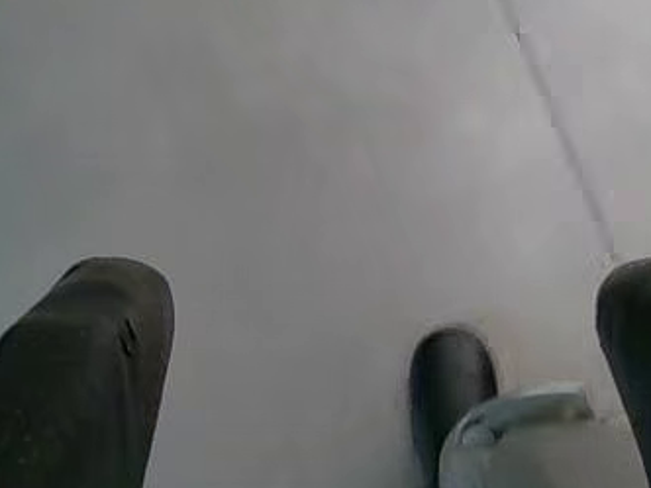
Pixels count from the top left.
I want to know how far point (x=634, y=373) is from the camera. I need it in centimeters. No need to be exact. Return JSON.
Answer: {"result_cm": 10}
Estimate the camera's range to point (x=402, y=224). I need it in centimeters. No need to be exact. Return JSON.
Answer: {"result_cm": 64}
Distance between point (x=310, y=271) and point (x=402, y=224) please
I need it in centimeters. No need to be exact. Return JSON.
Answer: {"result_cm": 8}
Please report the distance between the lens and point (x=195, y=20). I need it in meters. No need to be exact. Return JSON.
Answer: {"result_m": 0.67}
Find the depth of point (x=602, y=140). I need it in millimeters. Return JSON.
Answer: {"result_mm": 625}
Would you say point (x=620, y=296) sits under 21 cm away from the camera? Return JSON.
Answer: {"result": true}
